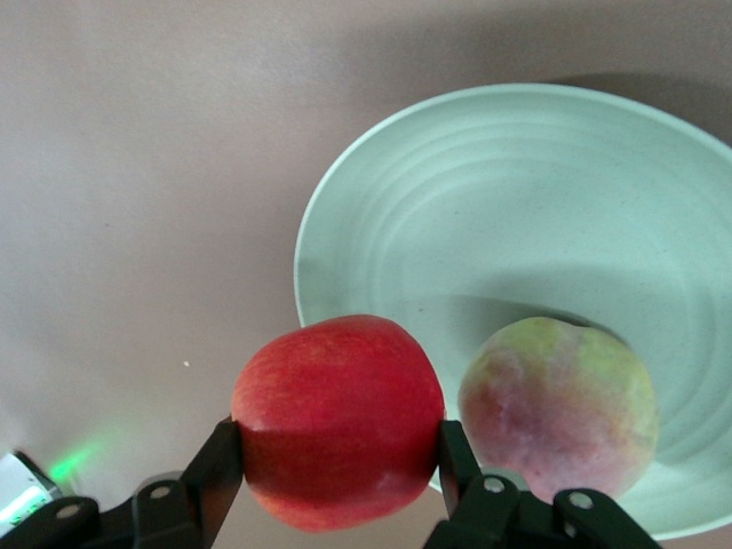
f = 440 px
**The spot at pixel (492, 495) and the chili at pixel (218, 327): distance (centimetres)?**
chili not visible

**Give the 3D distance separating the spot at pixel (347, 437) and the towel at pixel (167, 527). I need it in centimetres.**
not in the image

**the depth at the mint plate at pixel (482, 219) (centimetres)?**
20.0 cm

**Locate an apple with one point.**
(337, 422)

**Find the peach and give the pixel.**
(559, 405)

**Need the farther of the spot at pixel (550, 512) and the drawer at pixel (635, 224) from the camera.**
no drawer in this image

